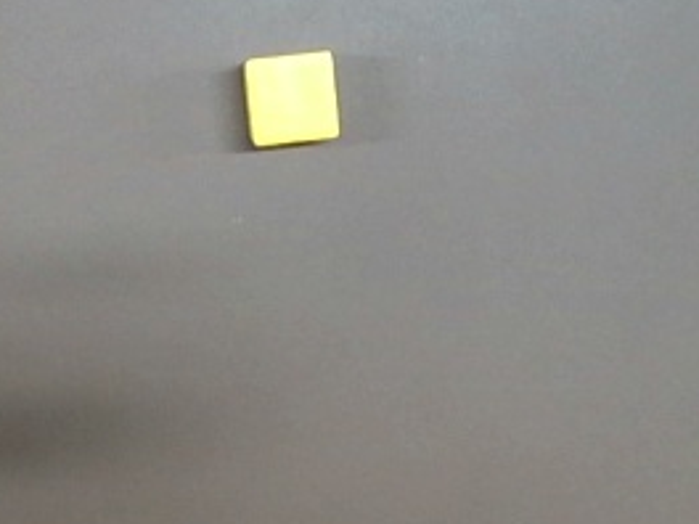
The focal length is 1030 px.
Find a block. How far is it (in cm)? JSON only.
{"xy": [289, 91], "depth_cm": 59.8}
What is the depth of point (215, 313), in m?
0.665
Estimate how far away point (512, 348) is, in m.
0.664
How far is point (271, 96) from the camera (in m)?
0.599
